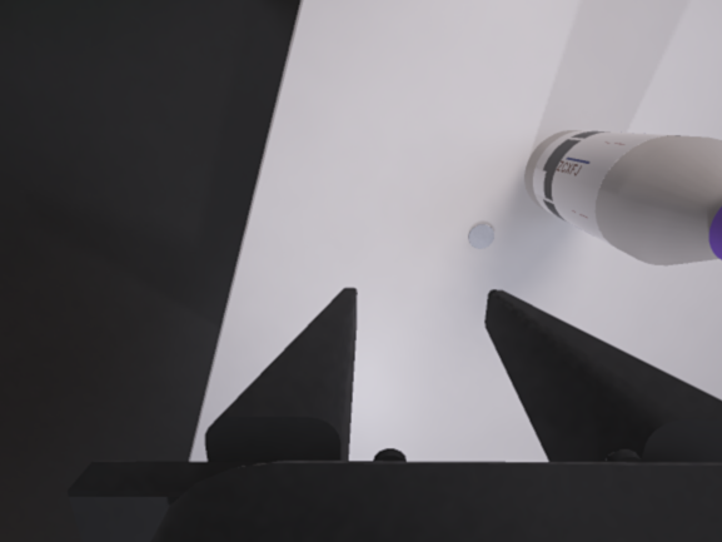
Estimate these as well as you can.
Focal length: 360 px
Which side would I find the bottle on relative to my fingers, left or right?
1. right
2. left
1
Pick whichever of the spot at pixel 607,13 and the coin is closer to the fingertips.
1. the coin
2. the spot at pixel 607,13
1
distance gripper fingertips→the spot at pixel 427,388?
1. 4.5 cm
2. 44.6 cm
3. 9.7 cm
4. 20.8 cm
4
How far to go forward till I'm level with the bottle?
1.7 cm
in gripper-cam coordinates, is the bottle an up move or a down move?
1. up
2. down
1
